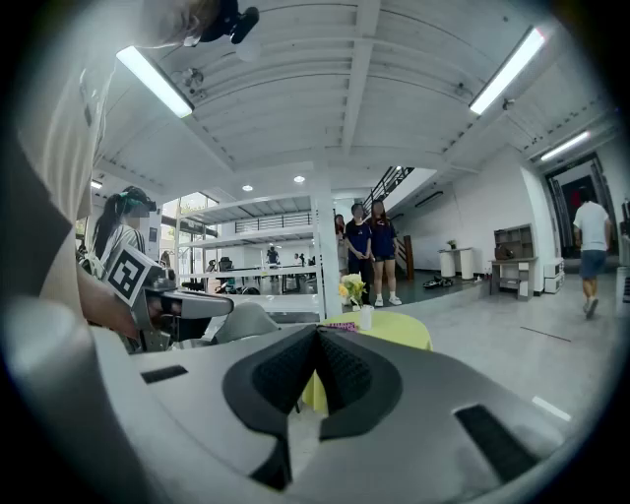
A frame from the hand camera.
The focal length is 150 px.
Estimate depth: pixel (229, 142). Use m. Answer in a sentence.
It's about 1.78 m away.

I'd like to know which is nearer the camera: pixel (242, 307) or pixel (375, 266). Answer in a sentence.
Pixel (242, 307) is nearer.

Estimate the distance that separates pixel (242, 307) and pixel (299, 147). Use m. Answer in a sentence.
It comes to 2.44 m.

I'm checking: pixel (299, 147) further than 0.96 m from the camera? True or false?
True

Find the depth of pixel (395, 305). Use m. Tell me briefly.
Approximately 2.13 m.

